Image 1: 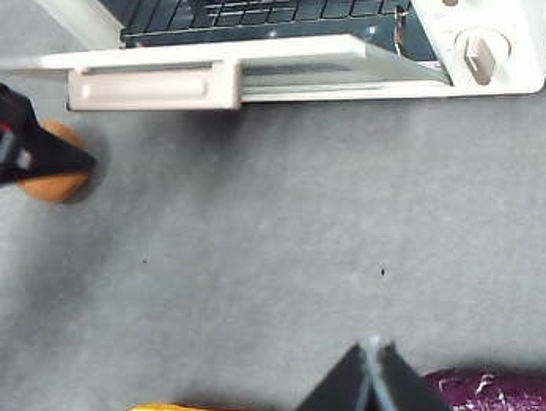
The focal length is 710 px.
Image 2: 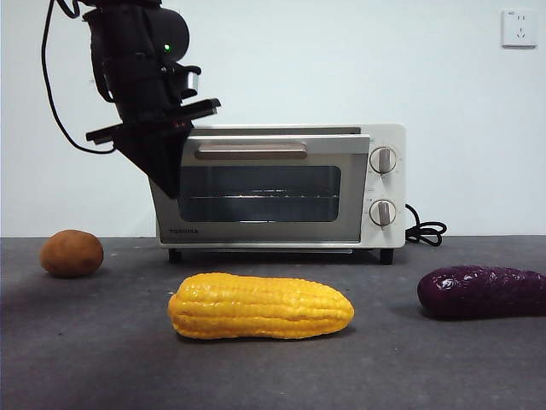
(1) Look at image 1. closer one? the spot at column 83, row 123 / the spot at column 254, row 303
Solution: the spot at column 254, row 303
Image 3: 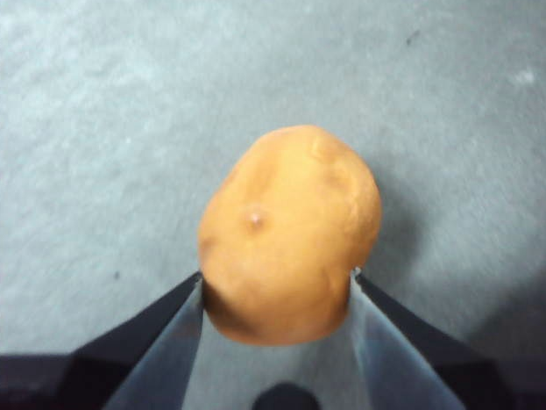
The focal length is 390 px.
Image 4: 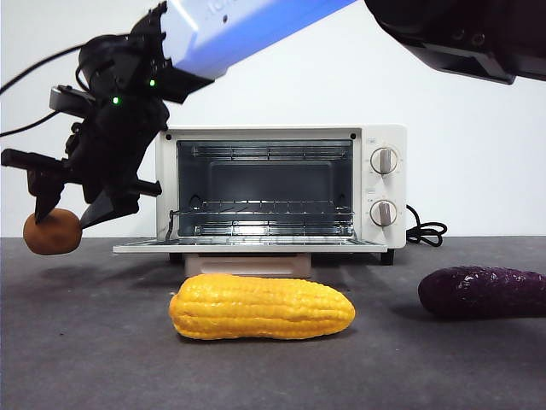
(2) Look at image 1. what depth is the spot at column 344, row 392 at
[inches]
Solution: roughly 4.2 inches
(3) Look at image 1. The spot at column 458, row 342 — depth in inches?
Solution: roughly 17.5 inches
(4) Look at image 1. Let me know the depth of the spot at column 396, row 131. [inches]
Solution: roughly 21.7 inches
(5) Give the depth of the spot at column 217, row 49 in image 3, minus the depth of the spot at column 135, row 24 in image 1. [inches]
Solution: -12.9 inches
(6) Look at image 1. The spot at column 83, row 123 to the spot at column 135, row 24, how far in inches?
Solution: roughly 6.2 inches
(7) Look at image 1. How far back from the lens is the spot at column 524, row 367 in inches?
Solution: roughly 16.4 inches
